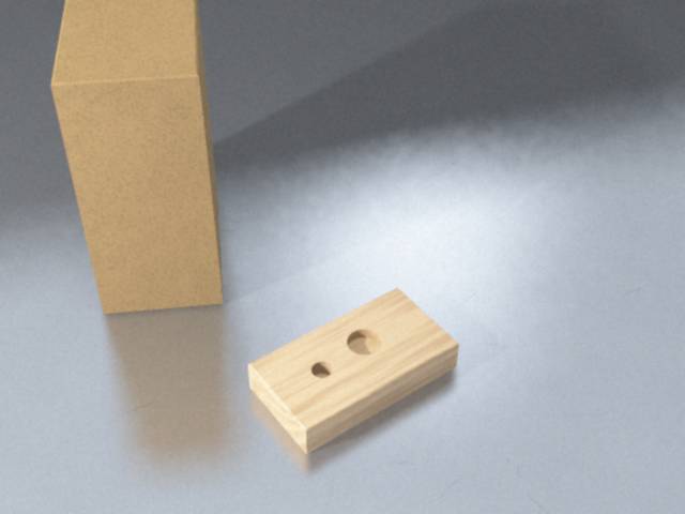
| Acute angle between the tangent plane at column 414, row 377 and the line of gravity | 0 degrees |
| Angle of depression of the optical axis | 42 degrees |
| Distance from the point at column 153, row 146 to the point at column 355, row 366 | 12 centimeters |
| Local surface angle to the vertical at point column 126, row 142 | 0 degrees |
